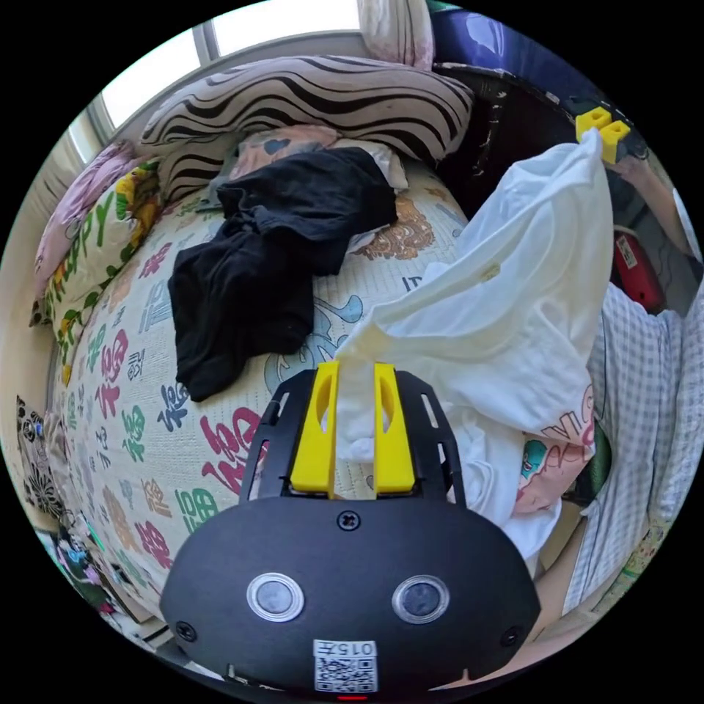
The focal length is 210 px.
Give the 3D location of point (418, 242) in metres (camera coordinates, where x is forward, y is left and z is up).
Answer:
(0.318, -0.111, 0.206)

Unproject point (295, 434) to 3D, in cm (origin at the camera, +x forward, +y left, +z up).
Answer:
(7.7, 2.4, -3.0)

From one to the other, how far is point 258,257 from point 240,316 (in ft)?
0.243

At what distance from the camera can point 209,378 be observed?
0.243 m

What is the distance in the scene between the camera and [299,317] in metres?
0.259

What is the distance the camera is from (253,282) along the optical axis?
0.688 feet

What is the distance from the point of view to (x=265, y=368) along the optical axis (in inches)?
10.32

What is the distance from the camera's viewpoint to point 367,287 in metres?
0.292

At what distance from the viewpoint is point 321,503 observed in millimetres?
50

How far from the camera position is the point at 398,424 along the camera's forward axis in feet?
0.267

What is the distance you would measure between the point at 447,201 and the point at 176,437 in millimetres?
722

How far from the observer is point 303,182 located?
0.267 metres

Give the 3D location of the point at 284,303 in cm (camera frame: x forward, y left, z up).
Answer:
(25.0, 9.1, 7.3)

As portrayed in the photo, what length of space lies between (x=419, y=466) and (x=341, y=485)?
0.194 meters

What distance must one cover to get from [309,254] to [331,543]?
28.7 cm

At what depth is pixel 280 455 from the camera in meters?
0.069

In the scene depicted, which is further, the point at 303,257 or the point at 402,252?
the point at 402,252

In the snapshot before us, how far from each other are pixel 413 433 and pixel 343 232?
28.7 cm

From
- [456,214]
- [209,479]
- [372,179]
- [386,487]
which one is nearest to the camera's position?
[386,487]

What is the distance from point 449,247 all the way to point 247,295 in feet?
1.097

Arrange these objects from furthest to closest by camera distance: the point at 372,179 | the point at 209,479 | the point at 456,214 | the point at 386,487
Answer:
the point at 456,214
the point at 372,179
the point at 209,479
the point at 386,487

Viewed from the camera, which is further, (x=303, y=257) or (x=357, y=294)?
(x=357, y=294)

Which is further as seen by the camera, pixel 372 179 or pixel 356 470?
pixel 372 179
